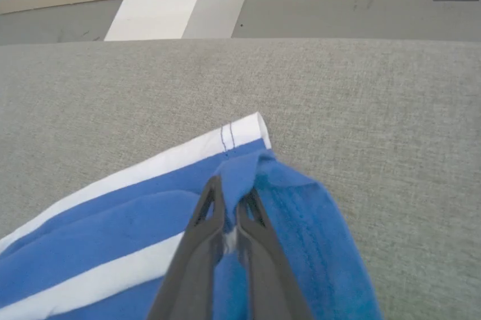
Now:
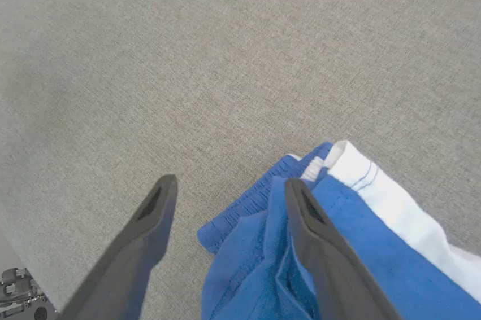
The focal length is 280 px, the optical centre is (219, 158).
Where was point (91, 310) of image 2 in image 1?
on the gripper
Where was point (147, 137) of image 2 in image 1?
out of view
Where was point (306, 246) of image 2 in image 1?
on the gripper
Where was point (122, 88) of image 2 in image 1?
out of view
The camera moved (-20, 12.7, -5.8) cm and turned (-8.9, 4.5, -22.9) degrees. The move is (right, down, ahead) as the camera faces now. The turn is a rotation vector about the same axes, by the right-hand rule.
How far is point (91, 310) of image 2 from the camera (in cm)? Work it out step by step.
In image 1: it moves with the camera, so can't triangulate
Depth by eye: about 5.4 cm
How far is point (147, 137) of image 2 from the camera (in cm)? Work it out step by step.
In image 1: out of view, so can't triangulate
Depth by eye: about 22.1 cm
